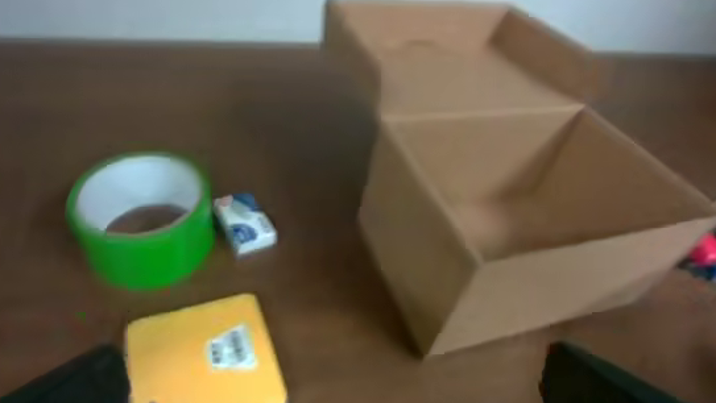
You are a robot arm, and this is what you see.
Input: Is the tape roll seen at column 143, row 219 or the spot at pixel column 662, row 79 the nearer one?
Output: the tape roll seen at column 143, row 219
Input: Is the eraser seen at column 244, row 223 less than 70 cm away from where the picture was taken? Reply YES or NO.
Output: YES
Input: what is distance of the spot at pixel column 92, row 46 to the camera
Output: 50.8 cm
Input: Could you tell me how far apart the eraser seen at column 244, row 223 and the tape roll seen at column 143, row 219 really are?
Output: 8.3 cm
